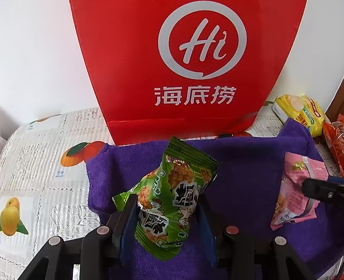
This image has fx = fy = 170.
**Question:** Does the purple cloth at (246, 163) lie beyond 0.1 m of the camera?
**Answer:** Yes.

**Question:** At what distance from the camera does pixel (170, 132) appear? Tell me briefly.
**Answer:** Looking through the camera, pixel (170, 132) is about 0.232 m away.

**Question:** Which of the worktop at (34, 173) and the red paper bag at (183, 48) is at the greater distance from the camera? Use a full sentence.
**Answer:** Comparing the red paper bag at (183, 48) and the worktop at (34, 173), the more distant object is the worktop.

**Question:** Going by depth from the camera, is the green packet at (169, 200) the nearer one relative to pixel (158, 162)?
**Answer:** Yes.

